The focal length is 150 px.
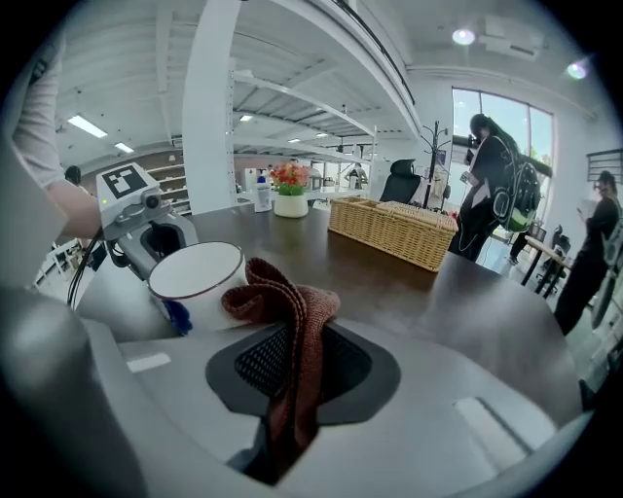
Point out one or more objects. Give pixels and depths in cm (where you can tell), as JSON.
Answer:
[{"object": "mug", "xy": [194, 283]}, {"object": "cloth", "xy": [311, 336], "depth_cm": 8.3}]

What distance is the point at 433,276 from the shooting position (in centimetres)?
23.6

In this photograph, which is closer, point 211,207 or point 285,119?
point 211,207

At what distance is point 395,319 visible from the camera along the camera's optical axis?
0.162 m

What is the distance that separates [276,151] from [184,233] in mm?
1341

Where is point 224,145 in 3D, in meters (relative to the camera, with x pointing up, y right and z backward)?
(0.528, -0.474, -0.659)

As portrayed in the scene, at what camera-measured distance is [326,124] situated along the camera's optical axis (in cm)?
161.0

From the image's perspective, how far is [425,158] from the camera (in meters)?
3.346

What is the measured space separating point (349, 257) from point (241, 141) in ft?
3.247

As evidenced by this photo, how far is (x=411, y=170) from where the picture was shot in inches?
40.66

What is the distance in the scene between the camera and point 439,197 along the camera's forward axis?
11.424ft

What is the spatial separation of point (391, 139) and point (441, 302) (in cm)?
562.7

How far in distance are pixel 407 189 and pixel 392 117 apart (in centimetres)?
319.1

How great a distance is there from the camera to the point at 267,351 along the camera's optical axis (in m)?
0.068

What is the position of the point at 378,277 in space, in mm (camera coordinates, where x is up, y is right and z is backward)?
(-64, 119, -239)

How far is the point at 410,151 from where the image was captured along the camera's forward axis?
11.868 feet

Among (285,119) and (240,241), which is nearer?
(240,241)

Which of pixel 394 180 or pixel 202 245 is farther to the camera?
pixel 394 180
